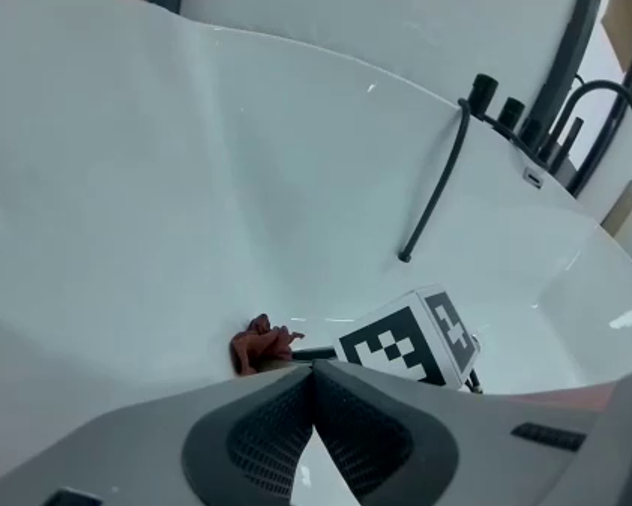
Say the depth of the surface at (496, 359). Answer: 51.4cm
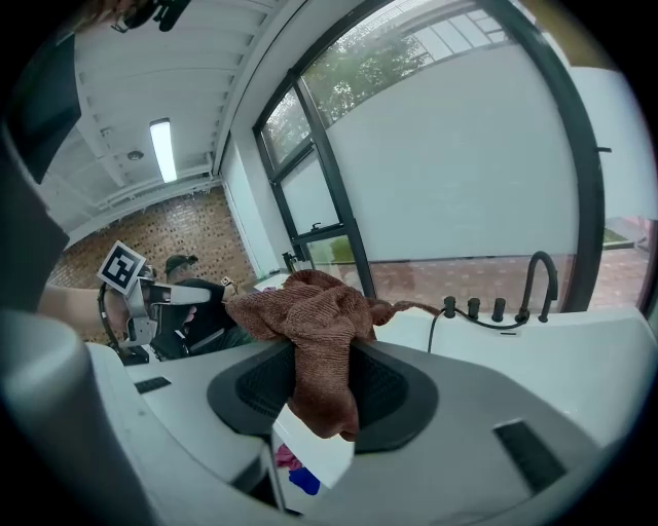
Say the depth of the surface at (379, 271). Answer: 130.6cm
